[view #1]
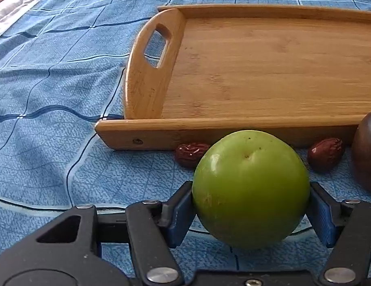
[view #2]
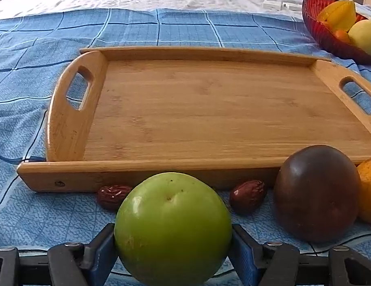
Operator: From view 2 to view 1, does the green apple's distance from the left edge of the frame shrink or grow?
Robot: Grow
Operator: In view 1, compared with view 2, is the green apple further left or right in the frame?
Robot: Right
